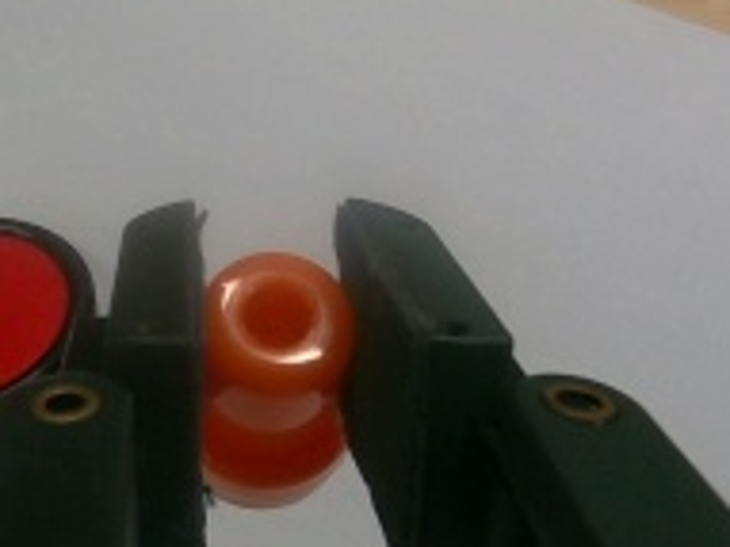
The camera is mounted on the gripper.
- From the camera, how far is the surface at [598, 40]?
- 321 mm
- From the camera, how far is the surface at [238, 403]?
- 92 mm
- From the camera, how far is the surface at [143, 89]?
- 286 mm
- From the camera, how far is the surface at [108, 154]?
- 262 mm
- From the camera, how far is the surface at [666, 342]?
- 231 mm
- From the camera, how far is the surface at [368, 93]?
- 292 mm
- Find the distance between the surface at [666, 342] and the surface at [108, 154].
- 171 mm
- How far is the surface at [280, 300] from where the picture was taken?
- 91 mm
